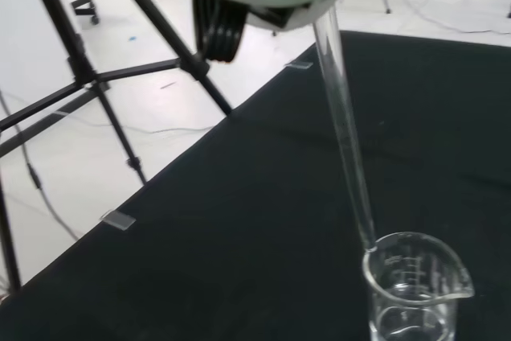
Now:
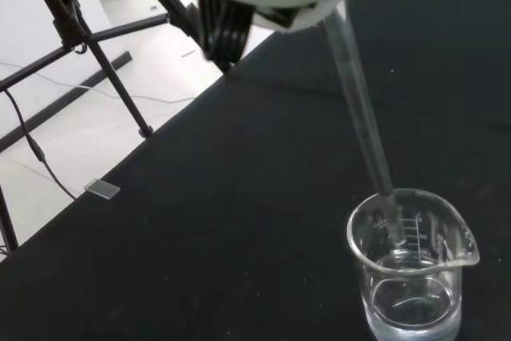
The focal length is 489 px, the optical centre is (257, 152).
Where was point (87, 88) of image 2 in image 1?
[64, 115]
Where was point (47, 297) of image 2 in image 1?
[71, 321]
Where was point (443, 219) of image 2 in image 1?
[441, 259]
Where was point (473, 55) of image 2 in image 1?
[452, 114]
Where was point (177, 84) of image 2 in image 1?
[155, 115]
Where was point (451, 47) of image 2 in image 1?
[433, 105]
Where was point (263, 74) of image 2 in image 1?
[264, 118]
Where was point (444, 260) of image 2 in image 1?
[440, 294]
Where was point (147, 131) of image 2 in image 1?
[135, 162]
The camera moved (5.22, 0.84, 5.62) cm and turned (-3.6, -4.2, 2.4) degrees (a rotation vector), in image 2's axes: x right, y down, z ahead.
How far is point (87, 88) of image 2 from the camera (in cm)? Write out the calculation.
Same point in image 1: (64, 115)
Lens distortion: small
Without the rotation = (64, 115) rotated by (3.6, 4.2, -2.4) degrees = (101, 93)
Disparity in x = 101 − 87 = 14 px
Pixels from centre = 101 − 257 = -156 px
Depth = (focal length × move right − pixels from centre × move ahead) ÷ disparity = (489 × 5.22 − (-156) × 5.62) ÷ 14 = (2552.58 − (-876.72)) ÷ 14 = 3429.3 ÷ 14 = 245.0 cm
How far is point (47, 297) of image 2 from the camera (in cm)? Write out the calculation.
Same point in image 1: (71, 321)
Lens distortion: small
Without the rotation = (71, 321) rotated by (3.6, 4.2, -2.4) degrees = (120, 290)
Disparity in x = 120 − 47 = 73 px
Pixels from centre = 120 − 257 = -137 px
Depth = (focal length × move right − pixels from centre × move ahead) ÷ disparity = (489 × 5.22 − (-137) × 5.62) ÷ 73 = (2552.58 − (-769.94)) ÷ 73 = 3322.52 ÷ 73 = 45.5 cm
